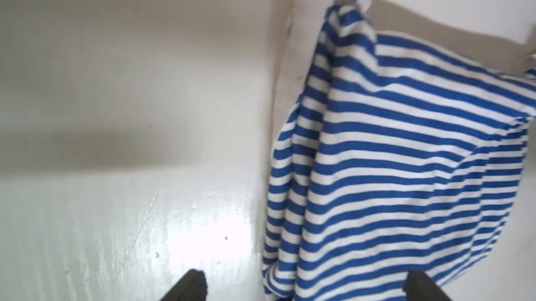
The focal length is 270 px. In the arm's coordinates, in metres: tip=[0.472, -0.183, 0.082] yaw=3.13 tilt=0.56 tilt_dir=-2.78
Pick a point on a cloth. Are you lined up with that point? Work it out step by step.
Cloth: pixel (392, 160)
Spot straight below the gripper: (251, 204)
Gap right in the picture ≈ 0.078 m
Gap up in the picture ≈ 0.016 m
Picture right, in the arm's axes = (cos(yaw), sin(yaw)) = (cos(3.13), sin(3.13)) = (-1.000, 0.012)
Picture up, in the arm's axes = (-sin(yaw), cos(yaw)) = (-0.012, -1.000)
Move = gap right × picture right + gap up × picture up = 0.078 × (-1.000, 0.012) + 0.016 × (-0.012, -1.000) = (-0.078, -0.015) m
New position = tip + move = (0.472, -0.183) + (-0.078, -0.015) = (0.394, -0.198) m
Distance to move = √((-0.078)² + (-0.015)²) = 0.079 m
Lined up (within 0.02 m)? 0.079 ≥ 0.02, so no
